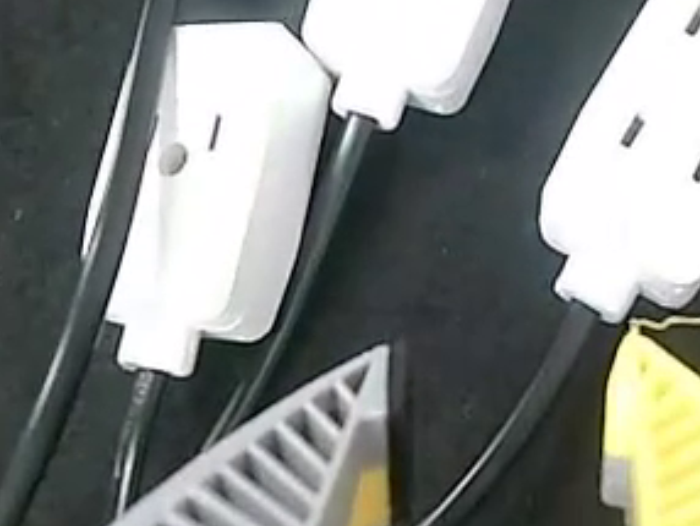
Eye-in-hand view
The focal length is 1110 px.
Tell me the distance between the camera and the point at (160, 236). Tell me briefly.
Estimated at 169 millimetres.
Distance from the point at (69, 194) to the point at (559, 177)? Tell me briefly.
roughly 85 millimetres
Between the point at (160, 236) and the point at (688, 292), how far is it? Tell me briefly.
About 80 millimetres.
How much distance separates the camera from the point at (255, 47)? Tell me briefly.
Approximately 174 millimetres.
Estimate how far from the lens the point at (554, 326) is. Answer in a sentence.
Its depth is about 177 millimetres.
